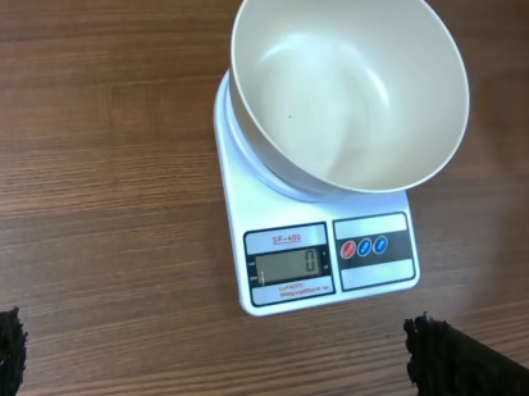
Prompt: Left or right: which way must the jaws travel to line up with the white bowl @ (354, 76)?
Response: Right

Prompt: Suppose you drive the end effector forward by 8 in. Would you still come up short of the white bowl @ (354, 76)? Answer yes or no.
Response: Yes

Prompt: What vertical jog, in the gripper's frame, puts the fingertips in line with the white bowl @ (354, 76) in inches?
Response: Up: 0.3 in

